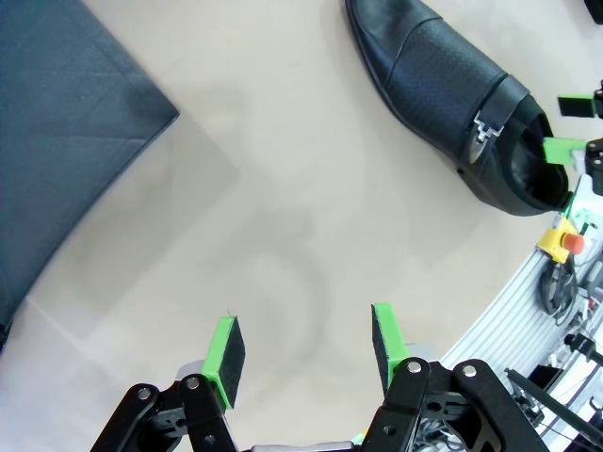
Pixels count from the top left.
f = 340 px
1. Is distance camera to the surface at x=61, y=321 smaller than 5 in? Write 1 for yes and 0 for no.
0
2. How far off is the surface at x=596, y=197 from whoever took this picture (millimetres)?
507 mm
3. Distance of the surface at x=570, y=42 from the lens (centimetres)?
33.5 cm
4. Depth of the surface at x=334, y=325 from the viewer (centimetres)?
32.7 cm
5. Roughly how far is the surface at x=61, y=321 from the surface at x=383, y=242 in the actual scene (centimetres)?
31.4 cm
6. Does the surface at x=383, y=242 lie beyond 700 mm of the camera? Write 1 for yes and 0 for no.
0
